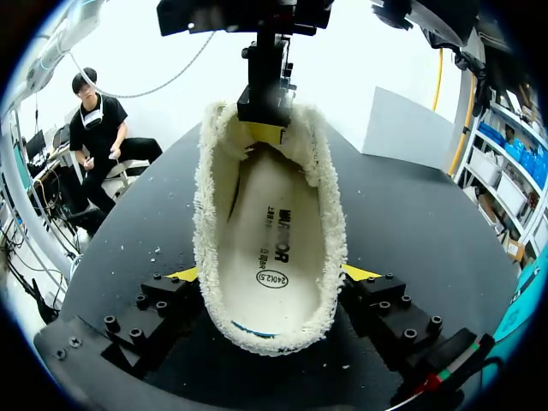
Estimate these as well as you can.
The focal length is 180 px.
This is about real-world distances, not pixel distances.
distance the spot at pixel (265, 280) to the spot at pixel (209, 169) - 3 inches
depth separation the spot at pixel (357, 264) to the spot at pixel (169, 182) - 3 inches
Euclidean the spot at pixel (357, 264)–the spot at pixel (169, 182) - 9 inches
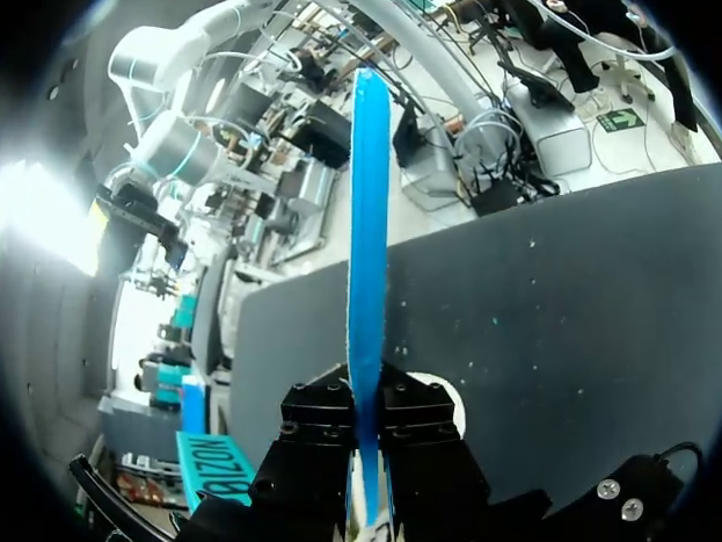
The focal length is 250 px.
distance the spot at pixel (544, 346) to the spot at pixel (410, 481) - 5 inches
depth separation the spot at pixel (562, 380) to the spot at pixel (213, 221) - 117 inches
Euclidean the spot at pixel (170, 329)–the spot at pixel (562, 380) - 134 inches
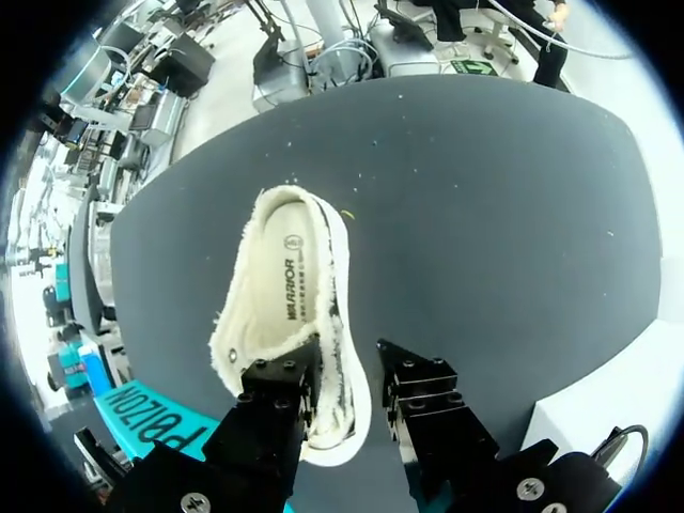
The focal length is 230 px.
distance the spot at pixel (290, 137) to the spot at pixel (335, 437) - 10 inches
depth separation the spot at pixel (335, 437) to the spot at pixel (485, 136) - 2 inches
Euclidean the spot at pixel (185, 168)–the spot at pixel (257, 326) - 11 inches
